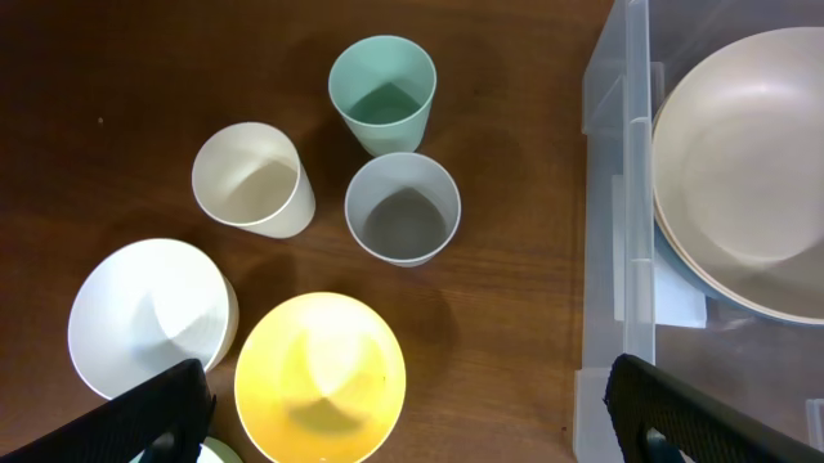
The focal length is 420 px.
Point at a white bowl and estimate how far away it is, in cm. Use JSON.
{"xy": [148, 315], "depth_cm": 35.0}
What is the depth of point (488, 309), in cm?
34.3
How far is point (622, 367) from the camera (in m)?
0.090
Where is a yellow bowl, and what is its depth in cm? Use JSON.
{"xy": [319, 360], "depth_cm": 33.4}
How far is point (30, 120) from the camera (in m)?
0.407
